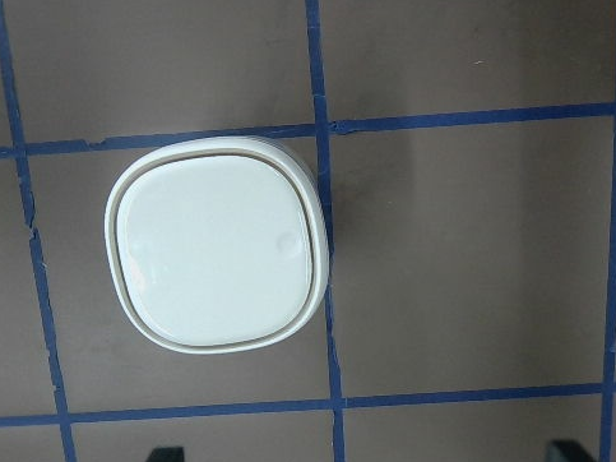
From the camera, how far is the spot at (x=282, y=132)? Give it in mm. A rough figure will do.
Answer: 470 millimeters
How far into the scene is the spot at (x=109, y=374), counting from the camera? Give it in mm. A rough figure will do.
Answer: 518 millimeters
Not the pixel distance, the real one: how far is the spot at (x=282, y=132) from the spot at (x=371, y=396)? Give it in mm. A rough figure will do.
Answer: 241 millimeters
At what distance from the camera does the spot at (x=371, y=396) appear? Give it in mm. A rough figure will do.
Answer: 515 millimeters
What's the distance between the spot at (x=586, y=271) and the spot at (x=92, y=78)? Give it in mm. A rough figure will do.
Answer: 429 millimeters
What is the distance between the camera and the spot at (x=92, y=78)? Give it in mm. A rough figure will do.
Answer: 466 millimeters
